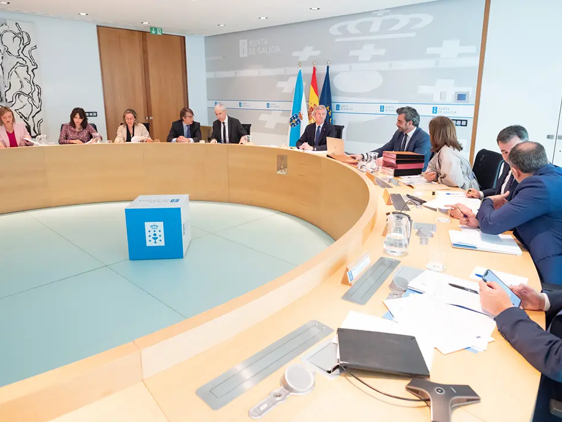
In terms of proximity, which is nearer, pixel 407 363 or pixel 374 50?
pixel 407 363

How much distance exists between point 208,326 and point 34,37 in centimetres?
757

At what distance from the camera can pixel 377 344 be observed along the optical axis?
3.59 feet

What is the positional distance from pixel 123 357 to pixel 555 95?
573cm

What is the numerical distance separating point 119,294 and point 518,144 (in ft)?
8.94

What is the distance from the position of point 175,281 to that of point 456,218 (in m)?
2.03

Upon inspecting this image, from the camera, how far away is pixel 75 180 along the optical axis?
493cm

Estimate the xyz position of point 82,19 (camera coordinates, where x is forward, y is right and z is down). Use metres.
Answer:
(6.91, -3.44, -3.32)

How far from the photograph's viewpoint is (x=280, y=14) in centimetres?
644

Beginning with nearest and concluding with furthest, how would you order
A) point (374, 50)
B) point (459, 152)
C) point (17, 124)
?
point (459, 152) → point (17, 124) → point (374, 50)

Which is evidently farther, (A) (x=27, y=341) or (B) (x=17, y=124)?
(B) (x=17, y=124)

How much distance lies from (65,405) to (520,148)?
2.34 meters

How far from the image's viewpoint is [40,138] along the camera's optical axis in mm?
4554

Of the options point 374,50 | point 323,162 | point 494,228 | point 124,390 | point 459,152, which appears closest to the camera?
point 124,390

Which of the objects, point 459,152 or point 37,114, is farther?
point 37,114

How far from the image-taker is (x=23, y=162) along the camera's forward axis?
457cm

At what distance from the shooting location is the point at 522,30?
16.2 ft

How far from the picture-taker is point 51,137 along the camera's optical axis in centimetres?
722

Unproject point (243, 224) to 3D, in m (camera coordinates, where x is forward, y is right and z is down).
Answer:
(4.36, -0.41, 0.15)

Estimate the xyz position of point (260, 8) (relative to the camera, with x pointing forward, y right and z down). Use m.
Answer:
(5.93, -0.30, -3.02)

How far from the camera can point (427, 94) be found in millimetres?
5840

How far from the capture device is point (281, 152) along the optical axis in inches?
183

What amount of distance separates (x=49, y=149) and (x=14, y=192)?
63 centimetres
